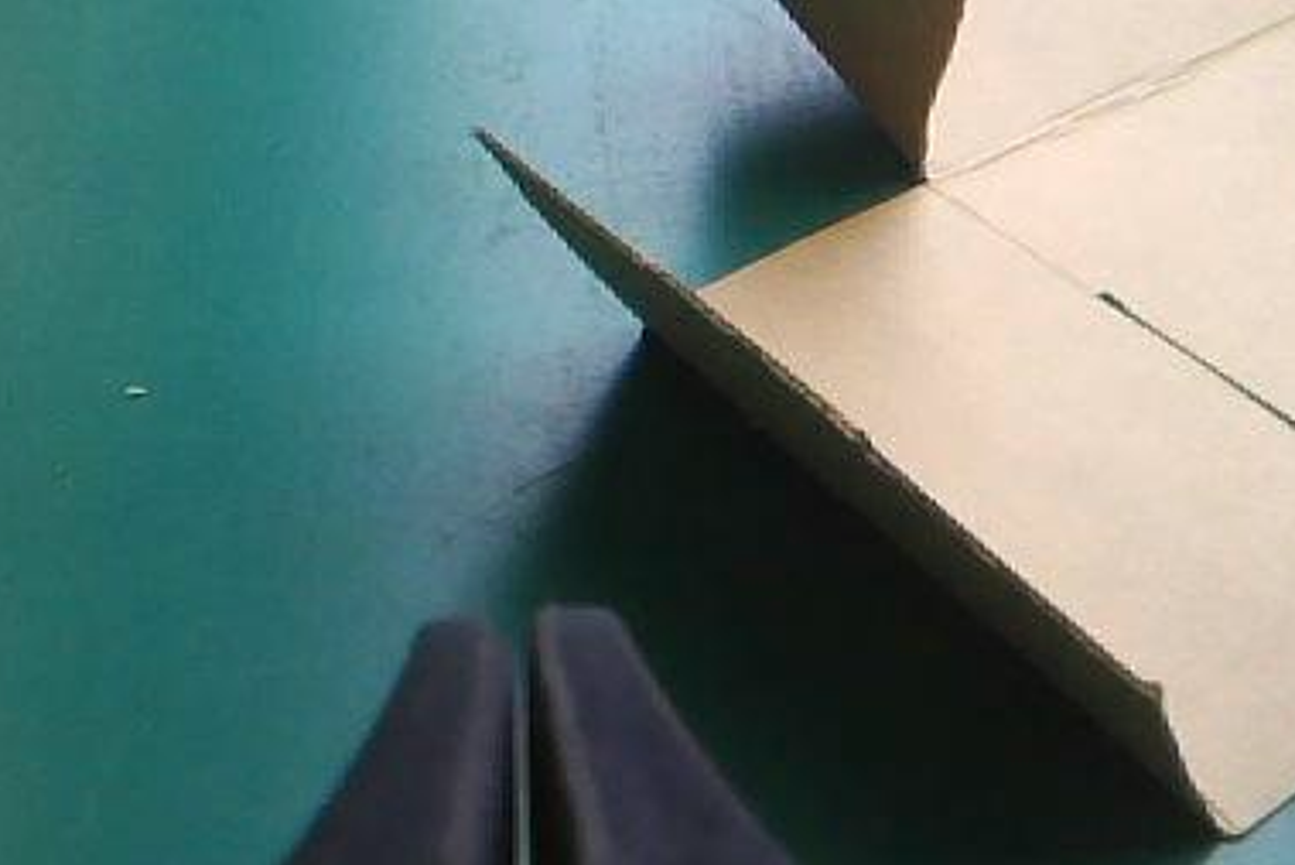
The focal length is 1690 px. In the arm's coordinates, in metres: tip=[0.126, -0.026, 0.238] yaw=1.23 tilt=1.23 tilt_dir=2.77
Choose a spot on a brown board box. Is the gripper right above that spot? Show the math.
Brown board box: pixel (1214, 353)
Spot straight below the gripper: below the image
Error right in the image: about 0.187 m
Error up in the image: about 0.234 m
Image right, in the arm's axes = (cos(yaw), sin(yaw)) = (cos(1.23), sin(1.23)) = (0.334, 0.942)
Image up, in the arm's axes = (-sin(yaw), cos(yaw)) = (-0.942, 0.334)
Move = error right * image right + error up * image up = 0.187 * (0.334, 0.942) + 0.234 * (-0.942, 0.334) = (-0.158, 0.254) m
Target = tip + move = (0.126, -0.026) + (-0.158, 0.254) = (-0.032, 0.228) m
Distance to move = sqrt((-0.158)^2 + 0.254^2) = 0.299 m
Lined up (within 0.02 m)? 0.299 >= 0.02, so no
